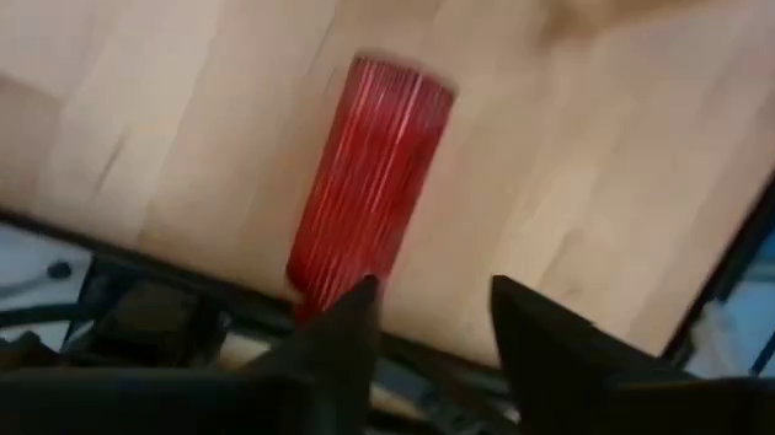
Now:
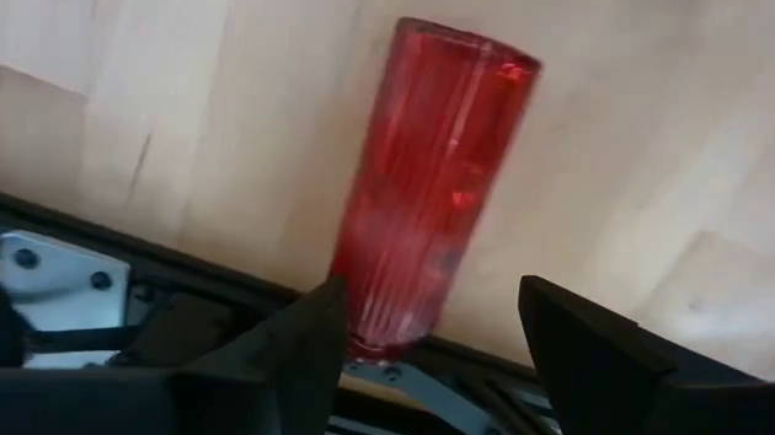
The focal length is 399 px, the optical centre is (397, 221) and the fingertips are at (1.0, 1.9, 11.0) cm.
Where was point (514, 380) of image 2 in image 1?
[453, 363]
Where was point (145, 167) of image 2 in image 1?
[115, 166]
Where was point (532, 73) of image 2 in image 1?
[450, 98]
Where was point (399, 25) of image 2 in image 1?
[356, 55]
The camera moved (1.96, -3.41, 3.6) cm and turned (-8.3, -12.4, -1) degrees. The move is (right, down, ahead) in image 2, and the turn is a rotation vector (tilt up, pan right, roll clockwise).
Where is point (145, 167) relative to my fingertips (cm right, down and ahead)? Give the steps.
Same point in image 1: (115, 166)
Lens distortion: small
Corrected for the turn = (115, 166) rotated by (8.3, 12.4, 1) degrees = (224, 112)
Parallax in x = 224 - 145 = 79 px
Pixels from centre = 224 - 397 = -173 px
Depth = (focal length * move right - pixels from centre * move ahead) / parallax = (399 * 1.96 - (-173) * 3.6) / 79 = (782.04 - (-622.8)) / 79 = 1404.84 / 79 = 17.8 cm
Right of the camera = (x - centre x) * depth / focal length = (145 - 397) * 17.8 / 399 = -11.2 cm
Down from the camera = (y - centre y) * depth / focal length = (167 - 221) * 17.8 / 399 = -2.4 cm
Offset = (right, down, depth) - fingertips = (-11.2, -2.4, 17.8) - (1.0, 1.9, 11.0) = (-12.2, -4.3, 6.8) cm
Is that point where the fingertips would close? no
